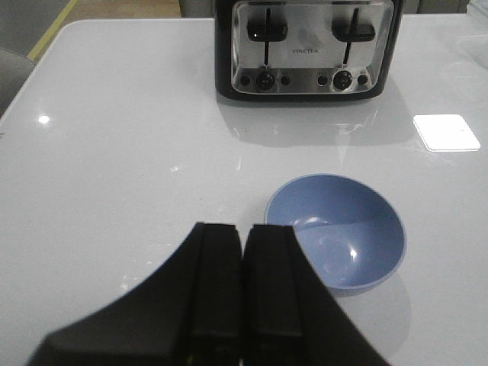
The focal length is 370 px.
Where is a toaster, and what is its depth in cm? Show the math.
Pixel: (290, 49)
Endpoints: (215, 50), (393, 50)
Size in the image = 393 − 215 = 178 px
Physical size ≈ 25.5 cm
Distance from the camera = focal length × physical size / size in the image = 370 × 25.5 / 178 = 53.0 cm
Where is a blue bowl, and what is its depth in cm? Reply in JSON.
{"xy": [348, 229], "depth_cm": 42.0}
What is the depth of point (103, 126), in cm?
56.2
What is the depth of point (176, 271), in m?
0.09
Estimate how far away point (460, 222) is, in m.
0.44
